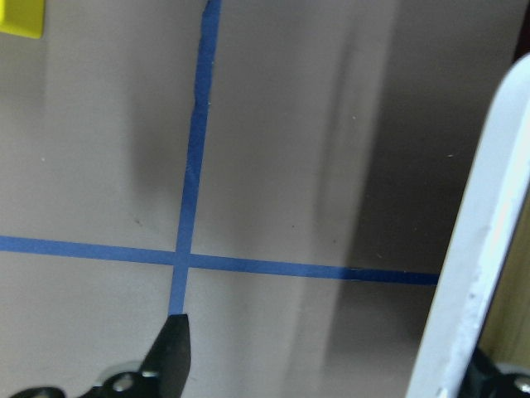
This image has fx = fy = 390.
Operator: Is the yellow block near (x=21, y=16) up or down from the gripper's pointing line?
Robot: up
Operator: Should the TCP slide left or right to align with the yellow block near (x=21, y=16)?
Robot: left
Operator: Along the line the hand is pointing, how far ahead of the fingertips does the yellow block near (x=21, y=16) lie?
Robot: 4.9cm
